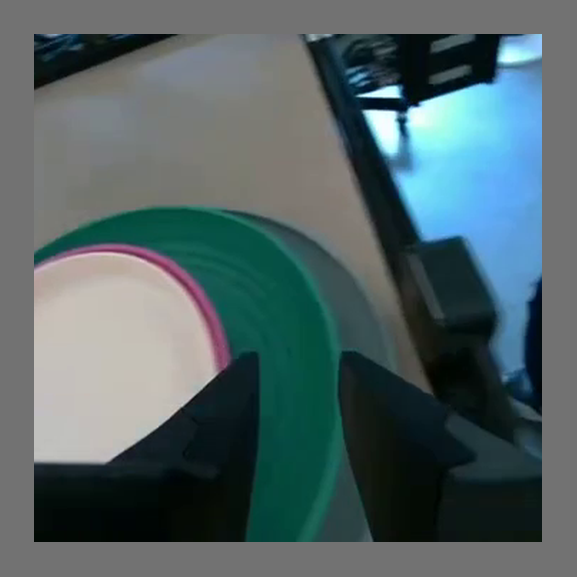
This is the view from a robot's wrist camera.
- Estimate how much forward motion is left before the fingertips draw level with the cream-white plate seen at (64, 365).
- 134 millimetres
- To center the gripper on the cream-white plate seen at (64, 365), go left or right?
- Left
